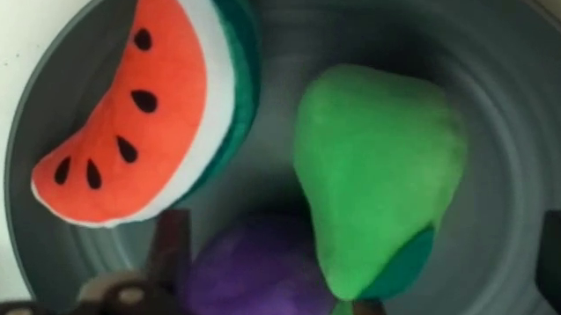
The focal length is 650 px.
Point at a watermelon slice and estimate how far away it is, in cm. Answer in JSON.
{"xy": [161, 135], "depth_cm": 21.8}
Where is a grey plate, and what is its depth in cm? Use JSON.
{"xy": [369, 0], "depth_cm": 23.0}
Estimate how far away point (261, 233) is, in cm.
25.4
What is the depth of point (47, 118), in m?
0.256
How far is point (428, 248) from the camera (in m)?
0.206
